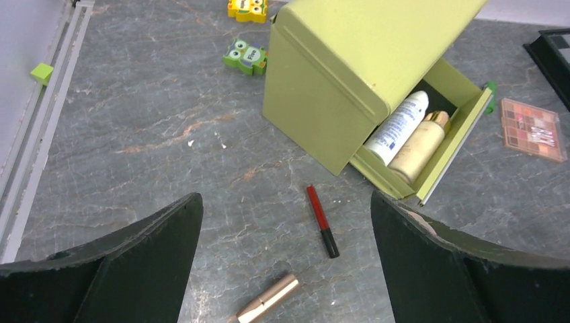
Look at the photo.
- the tan bottle @ (412,157) depth value (cm): 39.9
- the owl block @ (246,55) camera depth (cm): 47.7
- the tan bottle @ (412,157)_width (cm): 3.9
